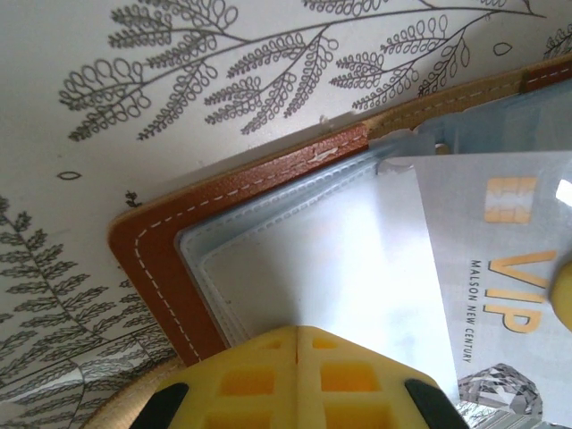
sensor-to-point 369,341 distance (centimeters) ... 10
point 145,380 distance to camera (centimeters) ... 9
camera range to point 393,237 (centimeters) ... 9
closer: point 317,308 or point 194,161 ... point 194,161
